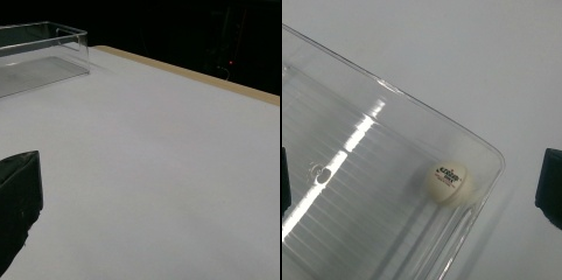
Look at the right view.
Prompt: Give me the range from the camera to pixel column 399, row 225. Give it in centimetres. No need to be exact.
Response: 23 centimetres

Prompt: Estimate the camera's range to the ball located at column 447, row 182. Give it in centimetres. No need to be exact.
Response: 21 centimetres

Prompt: Please determine how far apart pixel column 399, row 225 and pixel column 292, row 132 are. Give it in centimetres. No need to be exact.
Response: 15 centimetres

Prompt: Could you check which is nearer to the camera, pixel column 320, row 211 or pixel column 322, row 91?
Response: pixel column 320, row 211

Prompt: what is distance between pixel column 320, row 211 and the ball located at column 447, row 182
Give it in centimetres. No need to be exact.
Response: 12 centimetres

Prompt: For my depth test, please say which of pixel column 520, row 214 and pixel column 527, row 105 is the farther object.
Response: pixel column 527, row 105

